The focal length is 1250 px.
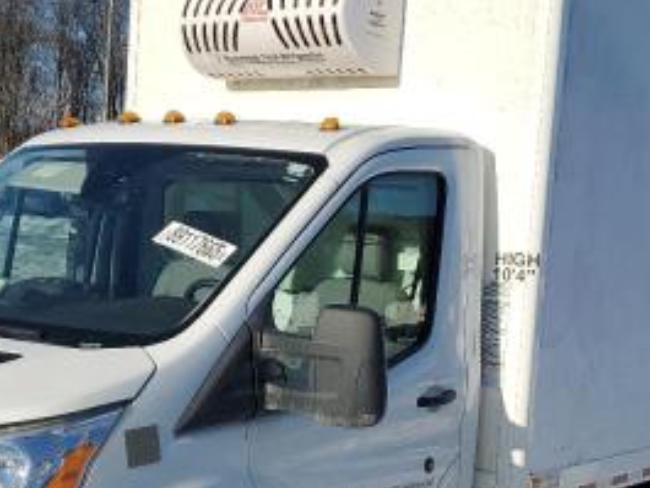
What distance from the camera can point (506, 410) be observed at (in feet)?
16.5

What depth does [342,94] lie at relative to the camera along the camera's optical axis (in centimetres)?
548

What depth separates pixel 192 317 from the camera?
3.96 m

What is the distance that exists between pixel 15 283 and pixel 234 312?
95 centimetres

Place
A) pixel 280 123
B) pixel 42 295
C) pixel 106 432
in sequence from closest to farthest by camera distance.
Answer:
pixel 106 432, pixel 42 295, pixel 280 123

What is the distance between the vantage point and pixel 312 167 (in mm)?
4520

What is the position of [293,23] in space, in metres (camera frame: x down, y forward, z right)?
(-0.92, 5.32, -0.14)

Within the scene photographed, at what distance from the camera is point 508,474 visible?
503 centimetres

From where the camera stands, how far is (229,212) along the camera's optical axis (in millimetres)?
4414

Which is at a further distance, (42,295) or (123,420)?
(42,295)

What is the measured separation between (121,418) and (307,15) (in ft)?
7.62

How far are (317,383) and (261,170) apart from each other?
100 centimetres

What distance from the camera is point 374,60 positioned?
5.33 m

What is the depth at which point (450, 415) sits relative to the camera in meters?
4.85

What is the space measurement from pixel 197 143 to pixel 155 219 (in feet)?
1.41

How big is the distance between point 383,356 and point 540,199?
133 cm

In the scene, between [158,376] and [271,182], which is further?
[271,182]

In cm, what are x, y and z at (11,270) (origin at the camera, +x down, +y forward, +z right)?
(10, 455, -115)

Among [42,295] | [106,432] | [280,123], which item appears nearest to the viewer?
[106,432]

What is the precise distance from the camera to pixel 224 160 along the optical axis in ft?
15.4

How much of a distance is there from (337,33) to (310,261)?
4.22 ft

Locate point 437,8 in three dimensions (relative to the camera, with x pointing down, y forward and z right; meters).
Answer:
(-0.96, 5.26, 0.46)

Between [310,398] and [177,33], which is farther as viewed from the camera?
[177,33]
